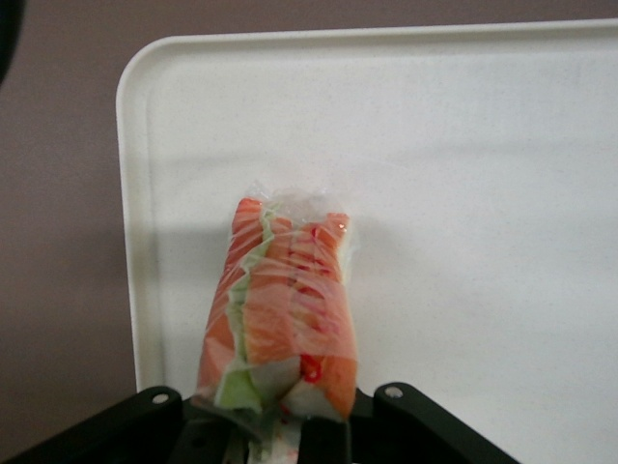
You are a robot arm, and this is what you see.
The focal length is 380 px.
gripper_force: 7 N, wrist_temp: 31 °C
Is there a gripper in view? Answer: Yes, a black gripper is visible at the bottom edge.
From where this photo was taken, how far away is the wrapped sandwich @ (281, 310)? Answer in cm. Write numbers in words. Answer: ten centimetres
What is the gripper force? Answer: 7 N
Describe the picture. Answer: A black gripper holds a plastic-wrapped item with orange, green and white parts over a white tray on a brownish surface.
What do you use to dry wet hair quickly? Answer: A hair dryer
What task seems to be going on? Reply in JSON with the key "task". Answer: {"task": "picking up or placing a wrapped food item on a white tray"}
How distant is the wrapped sandwich @ (281, 310) from the spot at pixel (431, 336)? Answer in cm. Write numbers in words. Answer: thirteen centimetres
How do the spot at pixel (413, 395) and the spot at pixel (294, 147) compare, which is closer to the camera? Answer: the spot at pixel (413, 395)
